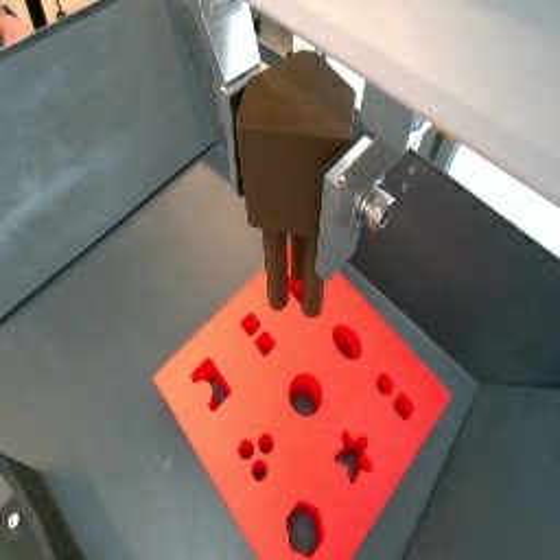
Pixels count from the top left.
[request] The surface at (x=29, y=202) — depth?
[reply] Approximately 0.454 meters.
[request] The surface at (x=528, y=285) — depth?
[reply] Approximately 0.342 meters.
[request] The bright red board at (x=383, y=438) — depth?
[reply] Approximately 0.348 meters.
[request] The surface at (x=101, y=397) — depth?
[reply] Approximately 0.407 meters.
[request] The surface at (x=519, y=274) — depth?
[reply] Approximately 0.344 meters.
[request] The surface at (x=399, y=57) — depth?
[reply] Approximately 0.071 meters.
